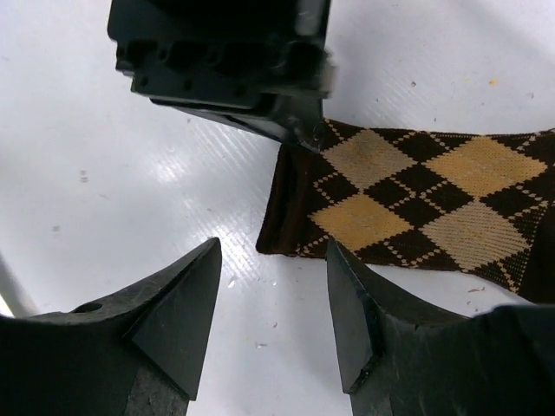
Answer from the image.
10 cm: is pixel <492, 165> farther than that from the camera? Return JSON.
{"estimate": true}

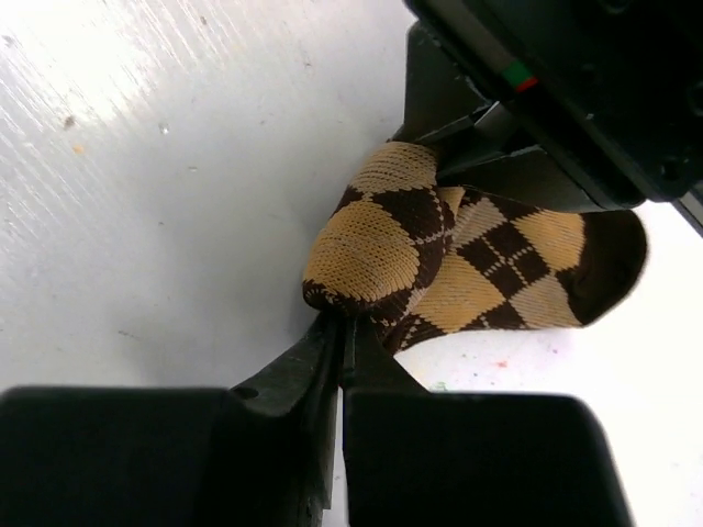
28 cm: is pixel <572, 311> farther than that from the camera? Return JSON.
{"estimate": false}

